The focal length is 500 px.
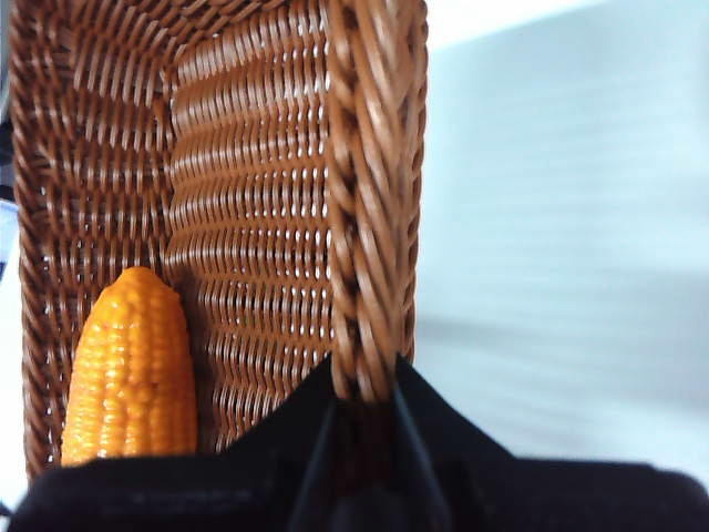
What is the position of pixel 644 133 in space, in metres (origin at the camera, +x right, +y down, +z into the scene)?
(0.158, -0.074, 0.283)

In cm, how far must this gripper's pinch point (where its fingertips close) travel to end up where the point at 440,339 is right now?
20.1

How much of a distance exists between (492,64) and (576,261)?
0.536 ft

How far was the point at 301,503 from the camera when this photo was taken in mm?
76

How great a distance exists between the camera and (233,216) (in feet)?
0.693

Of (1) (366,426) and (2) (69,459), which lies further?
(2) (69,459)

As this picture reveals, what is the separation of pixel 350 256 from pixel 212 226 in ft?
0.428

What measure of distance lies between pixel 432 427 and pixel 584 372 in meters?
0.209

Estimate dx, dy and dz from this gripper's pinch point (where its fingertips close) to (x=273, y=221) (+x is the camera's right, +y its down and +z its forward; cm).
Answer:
(-3.6, -4.3, 6.4)

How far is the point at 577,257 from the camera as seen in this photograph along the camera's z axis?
287 millimetres

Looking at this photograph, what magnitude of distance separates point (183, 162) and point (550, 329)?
0.215 metres

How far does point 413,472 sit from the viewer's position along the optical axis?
0.296 feet

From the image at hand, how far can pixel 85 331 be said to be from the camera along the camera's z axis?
0.685 ft

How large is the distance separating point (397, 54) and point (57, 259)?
0.191 meters

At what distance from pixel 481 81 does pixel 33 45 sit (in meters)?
0.275

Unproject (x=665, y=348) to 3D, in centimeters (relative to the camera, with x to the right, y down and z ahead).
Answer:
(14.9, 4.2, 24.9)

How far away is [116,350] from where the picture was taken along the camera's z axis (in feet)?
0.663

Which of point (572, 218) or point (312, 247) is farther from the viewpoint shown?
point (572, 218)

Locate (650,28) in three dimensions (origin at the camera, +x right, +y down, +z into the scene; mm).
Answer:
(171, -140, 297)

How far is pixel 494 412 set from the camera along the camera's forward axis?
29.2cm

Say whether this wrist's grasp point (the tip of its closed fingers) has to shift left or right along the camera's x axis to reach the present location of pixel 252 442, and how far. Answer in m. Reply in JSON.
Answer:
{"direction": "left", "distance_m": 0.018}

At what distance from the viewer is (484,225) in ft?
1.081

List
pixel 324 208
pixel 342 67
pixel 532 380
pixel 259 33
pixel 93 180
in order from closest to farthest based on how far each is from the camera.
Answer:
pixel 342 67 → pixel 324 208 → pixel 259 33 → pixel 93 180 → pixel 532 380

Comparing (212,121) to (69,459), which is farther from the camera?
(212,121)

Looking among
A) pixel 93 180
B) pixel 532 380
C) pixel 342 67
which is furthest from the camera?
pixel 532 380

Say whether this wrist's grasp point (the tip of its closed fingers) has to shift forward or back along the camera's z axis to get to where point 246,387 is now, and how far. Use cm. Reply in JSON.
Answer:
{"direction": "forward", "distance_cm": 7.0}

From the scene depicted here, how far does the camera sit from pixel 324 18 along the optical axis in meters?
0.187
